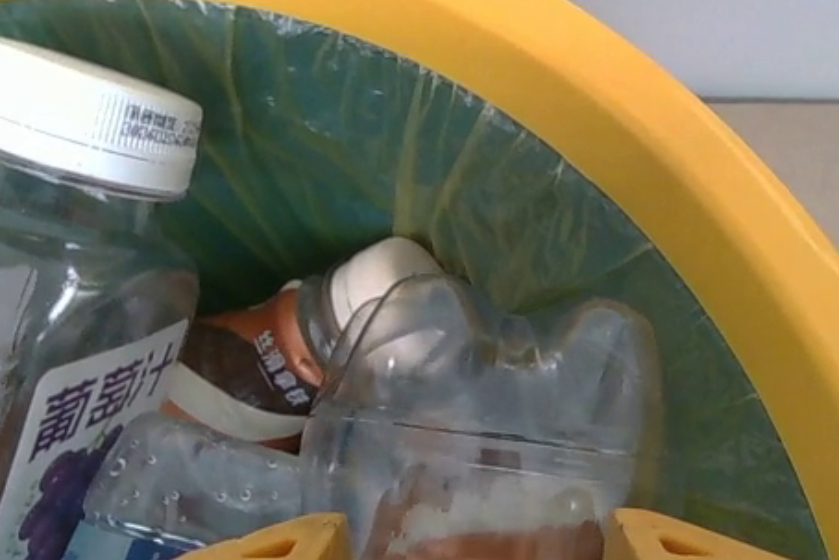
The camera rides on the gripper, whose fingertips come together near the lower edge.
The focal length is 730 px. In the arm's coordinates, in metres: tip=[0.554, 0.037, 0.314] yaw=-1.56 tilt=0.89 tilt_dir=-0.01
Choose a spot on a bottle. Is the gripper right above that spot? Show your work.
Bottle: at (41, 296)
Going straight down, the gripper lands at: (479, 546)
Gap right in the image ≈ -0.071 m
Gap up in the image ≈ 0.039 m
Image right, in the arm's axes = (cos(yaw), sin(yaw)) = (cos(-1.56), sin(-1.56)) = (0.011, -1.000)
Image up, in the arm's axes = (-sin(yaw), cos(yaw)) = (1.000, 0.011)
Move = gap right × image right + gap up × image up = -0.071 × (0.011, -1.000) + 0.039 × (1.000, 0.011) = (0.038, 0.071) m
New position = tip + move = (0.554, 0.037) + (0.038, 0.071) = (0.592, 0.108) m
Length of the move = √(0.038² + 0.071²) = 0.081 m
Lined up (within 0.02 m)? 0.081 ≥ 0.02, so no
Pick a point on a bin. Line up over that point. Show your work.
Bin: at (387, 78)
Going straight down, the gripper lands at: (479, 546)
Gap right in the image ≈ -0.017 m
Gap up in the image ≈ 0.083 m
Image right, in the arm's axes = (cos(yaw), sin(yaw)) = (cos(-1.56), sin(-1.56)) = (0.011, -1.000)
Image up, in the arm's axes = (-sin(yaw), cos(yaw)) = (1.000, 0.011)
Move = gap right × image right + gap up × image up = -0.017 × (0.011, -1.000) + 0.083 × (1.000, 0.011) = (0.083, 0.018) m
New position = tip + move = (0.554, 0.037) + (0.083, 0.018) = (0.637, 0.055) m
Length of the move = √(0.083² + 0.018²) = 0.085 m
Lined up before moving (within 0.02 m)? 0.085 ≥ 0.02, so no
